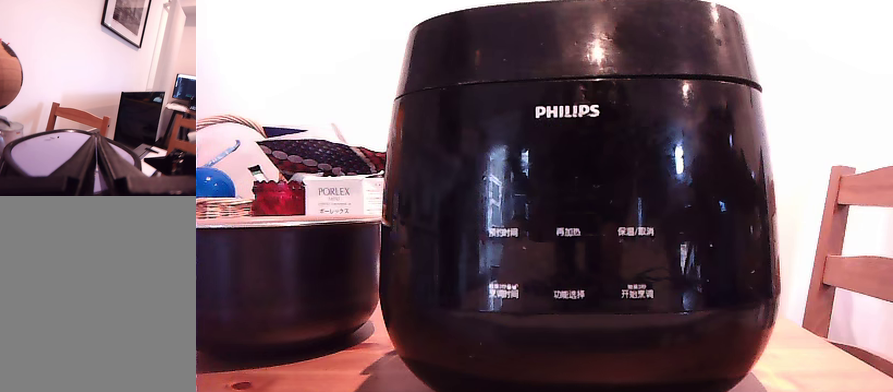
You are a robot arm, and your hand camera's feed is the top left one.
Estimate the camera's range to point (72, 182).
A) 9.5 cm B) 6.4 cm
Answer: B)
What depth does the camera see point (91, 178) at?
A) 21.0 cm B) 10.3 cm
Answer: B)
Say how far point (71, 168) is from point (91, 178).
A) 1.3 cm B) 2.3 cm
Answer: B)
Tell me the distance from the camera to point (102, 160).
A) 9.7 cm B) 5.1 cm
Answer: A)
Estimate depth: point (71, 168).
A) 20.6 cm B) 8.5 cm C) 13.3 cm D) 5.5 cm
Answer: B)
